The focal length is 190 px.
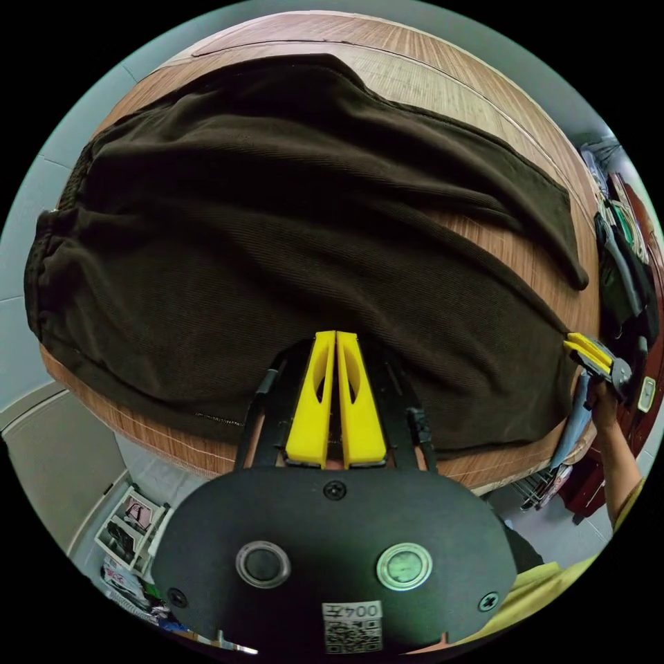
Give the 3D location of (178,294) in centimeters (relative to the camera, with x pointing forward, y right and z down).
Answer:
(13.1, -13.1, -3.7)

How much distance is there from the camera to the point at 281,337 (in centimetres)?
14.6

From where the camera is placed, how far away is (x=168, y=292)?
129 millimetres

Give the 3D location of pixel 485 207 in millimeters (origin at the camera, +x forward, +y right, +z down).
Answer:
(133, 152, -131)

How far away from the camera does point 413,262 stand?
5.86 inches

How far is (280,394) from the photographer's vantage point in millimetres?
81

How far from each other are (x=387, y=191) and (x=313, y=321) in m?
0.12

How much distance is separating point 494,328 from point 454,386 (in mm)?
78

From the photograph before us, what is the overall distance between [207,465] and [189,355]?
131 mm

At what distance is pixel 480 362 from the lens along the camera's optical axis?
0.550ft

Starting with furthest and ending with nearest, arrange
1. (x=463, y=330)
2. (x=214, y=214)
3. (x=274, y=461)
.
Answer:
(x=463, y=330) > (x=214, y=214) > (x=274, y=461)

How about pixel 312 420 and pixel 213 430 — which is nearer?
pixel 312 420

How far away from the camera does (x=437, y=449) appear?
180 mm

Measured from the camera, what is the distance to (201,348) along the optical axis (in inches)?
5.57

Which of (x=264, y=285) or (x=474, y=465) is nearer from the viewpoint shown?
(x=264, y=285)

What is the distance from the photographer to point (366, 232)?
0.464 feet

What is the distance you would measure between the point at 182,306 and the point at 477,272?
0.27 m

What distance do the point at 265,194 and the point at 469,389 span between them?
262mm

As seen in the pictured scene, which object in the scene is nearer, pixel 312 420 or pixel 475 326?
pixel 312 420

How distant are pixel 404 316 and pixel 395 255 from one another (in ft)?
0.17

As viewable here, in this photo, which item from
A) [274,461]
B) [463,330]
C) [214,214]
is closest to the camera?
[274,461]

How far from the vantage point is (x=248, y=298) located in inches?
5.44

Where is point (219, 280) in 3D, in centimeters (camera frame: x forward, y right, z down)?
(13.2, -8.8, -4.5)
